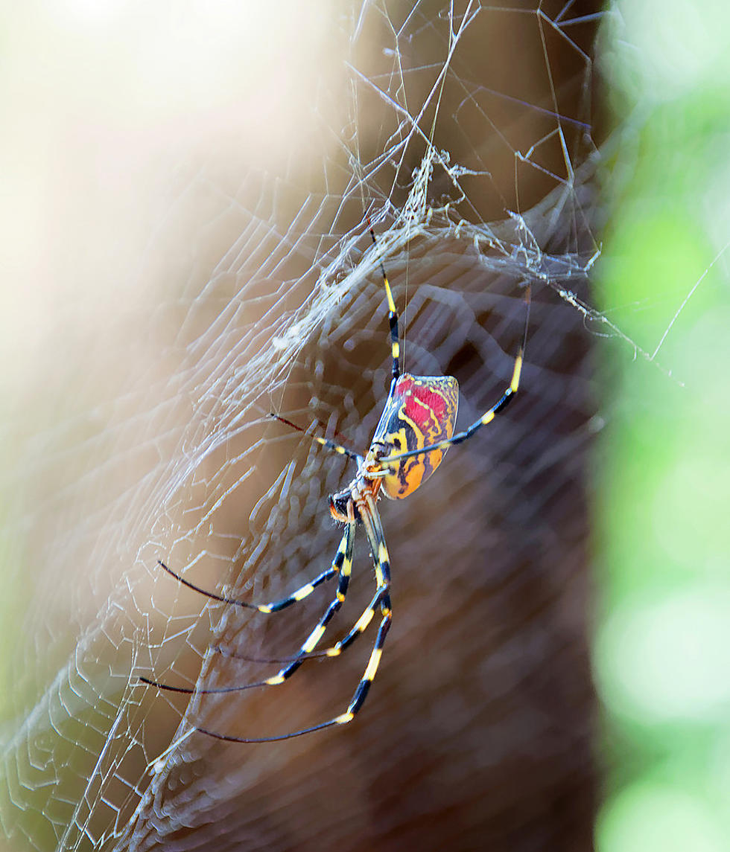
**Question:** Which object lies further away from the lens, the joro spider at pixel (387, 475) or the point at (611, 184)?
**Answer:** The joro spider at pixel (387, 475).

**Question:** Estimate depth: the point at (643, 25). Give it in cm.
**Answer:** 6.2 centimetres.

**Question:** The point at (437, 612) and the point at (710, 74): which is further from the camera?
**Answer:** The point at (437, 612).

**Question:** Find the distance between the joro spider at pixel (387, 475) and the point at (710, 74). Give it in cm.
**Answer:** 5.5 centimetres.

